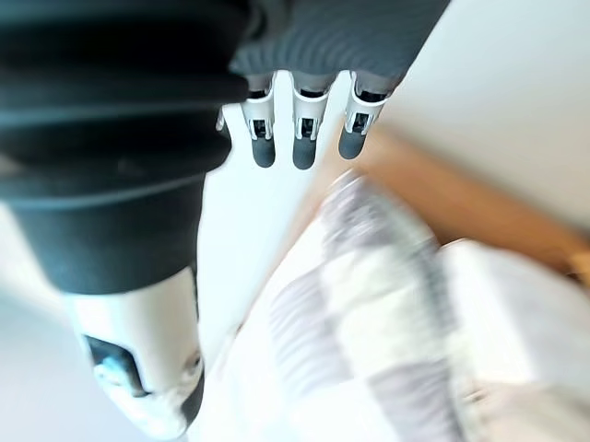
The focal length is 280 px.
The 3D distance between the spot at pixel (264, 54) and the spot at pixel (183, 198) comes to 4.0 centimetres.
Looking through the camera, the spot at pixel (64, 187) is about 5.1 centimetres away.
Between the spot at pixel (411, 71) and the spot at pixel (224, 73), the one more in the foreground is the spot at pixel (224, 73).
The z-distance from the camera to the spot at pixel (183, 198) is 6.9 centimetres.
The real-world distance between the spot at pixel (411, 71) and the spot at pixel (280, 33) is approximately 42.7 centimetres.
